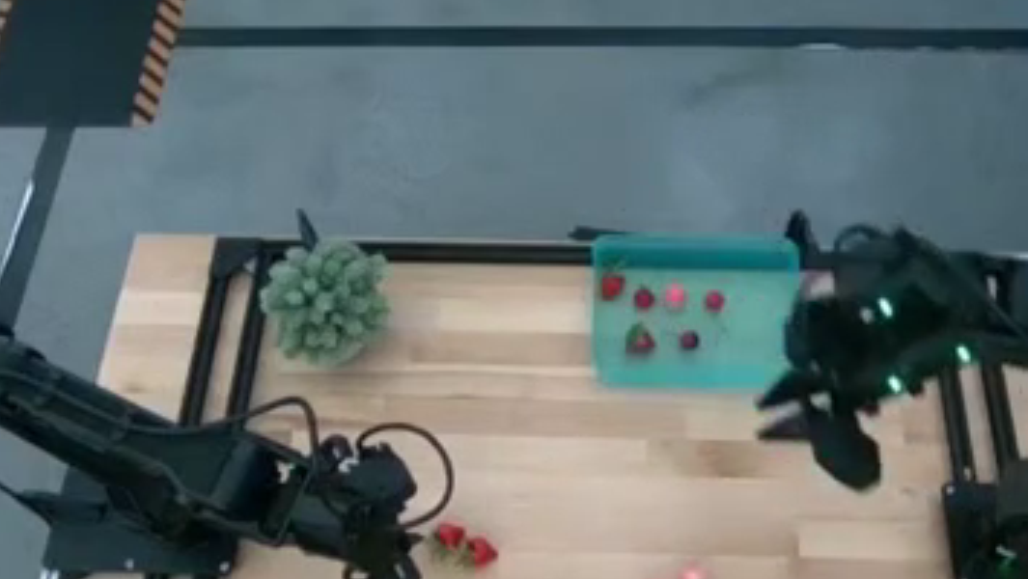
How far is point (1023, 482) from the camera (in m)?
0.916
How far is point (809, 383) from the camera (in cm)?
82.1
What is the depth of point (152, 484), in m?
0.899
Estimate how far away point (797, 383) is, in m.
0.822
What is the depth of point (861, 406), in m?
0.761
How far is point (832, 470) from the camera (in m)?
0.725
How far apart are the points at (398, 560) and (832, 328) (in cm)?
44.4
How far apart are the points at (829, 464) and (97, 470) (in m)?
0.655
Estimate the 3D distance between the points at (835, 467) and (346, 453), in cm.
47.5
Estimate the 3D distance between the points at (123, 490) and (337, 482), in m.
0.212
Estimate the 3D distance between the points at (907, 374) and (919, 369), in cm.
1.0
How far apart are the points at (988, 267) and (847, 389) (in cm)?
13.9
